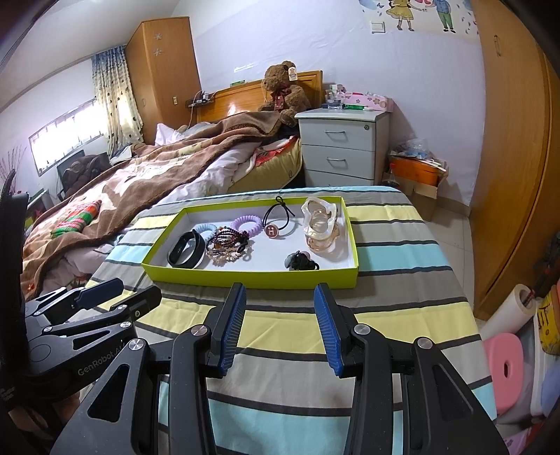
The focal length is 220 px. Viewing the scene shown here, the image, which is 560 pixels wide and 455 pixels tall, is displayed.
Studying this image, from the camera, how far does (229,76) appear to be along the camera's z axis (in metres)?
1.584

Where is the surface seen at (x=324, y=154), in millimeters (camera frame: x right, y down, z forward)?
(226, -397, 998)

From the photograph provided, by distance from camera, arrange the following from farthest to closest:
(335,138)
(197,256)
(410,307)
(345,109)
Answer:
(345,109) > (335,138) > (197,256) > (410,307)

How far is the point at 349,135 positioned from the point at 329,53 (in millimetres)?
763

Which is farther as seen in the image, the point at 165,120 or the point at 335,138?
the point at 165,120

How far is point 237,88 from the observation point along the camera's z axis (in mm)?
1512

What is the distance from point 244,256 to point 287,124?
3.247 ft

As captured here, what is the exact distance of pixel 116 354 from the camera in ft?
0.258

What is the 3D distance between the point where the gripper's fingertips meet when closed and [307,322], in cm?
9.0

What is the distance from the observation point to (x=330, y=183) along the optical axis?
1076 millimetres

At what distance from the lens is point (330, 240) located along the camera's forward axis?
25.9 cm

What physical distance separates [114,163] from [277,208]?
99.29 inches

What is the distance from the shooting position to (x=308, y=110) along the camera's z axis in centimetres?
111.9

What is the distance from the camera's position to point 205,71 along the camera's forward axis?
1.685 meters

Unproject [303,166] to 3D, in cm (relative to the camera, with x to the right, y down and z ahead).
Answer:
(13.5, -37.0, 110.9)

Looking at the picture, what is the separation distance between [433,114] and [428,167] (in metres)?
0.364

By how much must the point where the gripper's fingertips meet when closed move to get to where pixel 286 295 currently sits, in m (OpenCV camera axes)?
(0.008, 0.030, 0.101)

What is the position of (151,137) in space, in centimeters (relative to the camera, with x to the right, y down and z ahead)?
(-149.3, -115.4, 202.3)

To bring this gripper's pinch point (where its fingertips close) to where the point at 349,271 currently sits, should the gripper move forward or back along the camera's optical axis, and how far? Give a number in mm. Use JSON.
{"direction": "forward", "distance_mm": 76}

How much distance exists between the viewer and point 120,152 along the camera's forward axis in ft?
6.300

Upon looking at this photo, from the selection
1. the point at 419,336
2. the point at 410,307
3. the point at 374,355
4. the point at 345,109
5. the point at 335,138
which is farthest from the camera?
the point at 345,109

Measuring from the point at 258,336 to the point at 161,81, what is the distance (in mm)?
2381

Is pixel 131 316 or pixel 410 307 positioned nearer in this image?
pixel 131 316

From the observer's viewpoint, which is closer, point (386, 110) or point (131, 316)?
point (131, 316)

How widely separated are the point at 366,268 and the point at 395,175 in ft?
3.271

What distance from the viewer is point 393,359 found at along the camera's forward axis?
0.208ft

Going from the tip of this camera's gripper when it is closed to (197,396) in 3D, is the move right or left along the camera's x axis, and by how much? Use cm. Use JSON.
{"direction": "left", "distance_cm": 2.4}
